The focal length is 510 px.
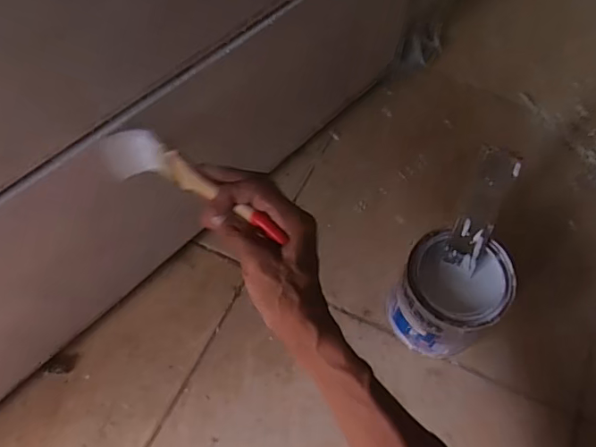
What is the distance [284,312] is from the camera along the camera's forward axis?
37.5 centimetres

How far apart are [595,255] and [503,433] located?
0.892 ft

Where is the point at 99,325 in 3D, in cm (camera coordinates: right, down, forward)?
(-21.6, 11.2, 56.9)

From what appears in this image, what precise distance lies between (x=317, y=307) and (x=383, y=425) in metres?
0.096

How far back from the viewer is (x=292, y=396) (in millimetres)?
542

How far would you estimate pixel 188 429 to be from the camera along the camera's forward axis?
52.9 cm

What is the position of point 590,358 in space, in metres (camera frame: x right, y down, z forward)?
(0.343, 0.159, 0.571)

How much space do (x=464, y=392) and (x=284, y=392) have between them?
0.636ft

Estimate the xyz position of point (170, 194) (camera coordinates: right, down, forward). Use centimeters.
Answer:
(-15.3, -3.5, 62.2)

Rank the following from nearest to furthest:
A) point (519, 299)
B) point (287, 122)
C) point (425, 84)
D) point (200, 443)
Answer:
point (200, 443) → point (519, 299) → point (287, 122) → point (425, 84)

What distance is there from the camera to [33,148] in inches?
14.97

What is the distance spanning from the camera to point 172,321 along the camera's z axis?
0.580 metres

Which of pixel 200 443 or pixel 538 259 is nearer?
pixel 200 443

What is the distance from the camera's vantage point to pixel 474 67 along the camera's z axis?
77.5 cm

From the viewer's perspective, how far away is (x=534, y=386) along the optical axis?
0.545 meters

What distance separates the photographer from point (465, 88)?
29.56 inches

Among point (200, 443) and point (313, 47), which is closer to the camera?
point (200, 443)

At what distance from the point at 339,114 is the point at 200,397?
0.416m

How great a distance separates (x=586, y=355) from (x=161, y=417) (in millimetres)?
484

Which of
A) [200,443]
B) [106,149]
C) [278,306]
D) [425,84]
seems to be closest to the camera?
[278,306]

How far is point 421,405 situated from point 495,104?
1.467ft

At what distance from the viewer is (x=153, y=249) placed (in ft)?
1.997
